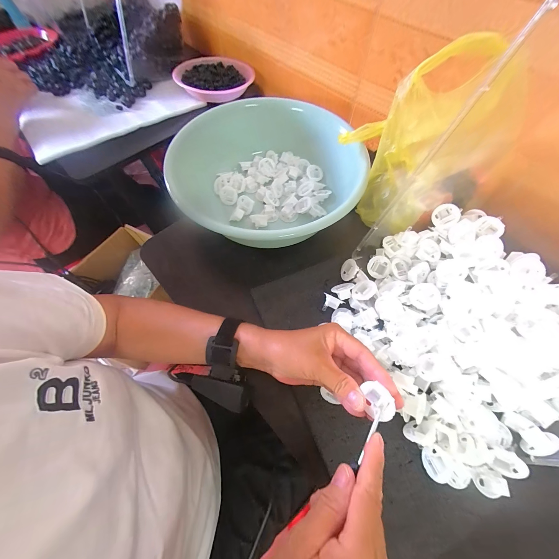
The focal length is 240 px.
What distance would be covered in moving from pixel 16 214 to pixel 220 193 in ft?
1.68

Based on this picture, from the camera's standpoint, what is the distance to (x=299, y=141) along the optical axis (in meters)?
0.49

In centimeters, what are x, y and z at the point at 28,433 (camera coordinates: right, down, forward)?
(-17.8, 10.9, 16.9)

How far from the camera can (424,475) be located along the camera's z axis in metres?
0.26

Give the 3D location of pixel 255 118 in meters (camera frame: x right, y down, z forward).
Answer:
(-0.046, -0.303, 0.447)

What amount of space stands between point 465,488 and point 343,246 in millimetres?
346

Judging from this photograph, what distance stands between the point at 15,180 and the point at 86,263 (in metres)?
0.21

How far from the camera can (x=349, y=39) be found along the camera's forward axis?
0.42 meters

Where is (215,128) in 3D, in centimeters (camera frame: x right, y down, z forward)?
(-11.9, -28.0, 44.2)

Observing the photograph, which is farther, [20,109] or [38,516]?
[20,109]

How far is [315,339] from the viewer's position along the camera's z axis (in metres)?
0.25

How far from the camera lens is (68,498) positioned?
0.576ft

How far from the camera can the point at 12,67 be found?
0.52m

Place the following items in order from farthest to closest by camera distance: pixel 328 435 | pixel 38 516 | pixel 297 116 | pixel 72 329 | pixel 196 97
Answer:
pixel 196 97
pixel 297 116
pixel 328 435
pixel 72 329
pixel 38 516

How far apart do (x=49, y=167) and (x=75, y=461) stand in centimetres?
59.2

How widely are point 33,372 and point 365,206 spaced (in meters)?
0.44

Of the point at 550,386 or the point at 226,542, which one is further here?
the point at 226,542

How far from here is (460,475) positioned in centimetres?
25.2

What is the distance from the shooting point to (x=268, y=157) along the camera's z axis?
1.521 feet

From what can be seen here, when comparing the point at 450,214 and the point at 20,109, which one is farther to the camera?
the point at 20,109

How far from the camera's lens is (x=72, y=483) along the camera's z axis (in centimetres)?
18.1

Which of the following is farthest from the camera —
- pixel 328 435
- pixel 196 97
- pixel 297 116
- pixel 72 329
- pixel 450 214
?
pixel 196 97

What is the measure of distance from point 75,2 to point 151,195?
2.243 feet
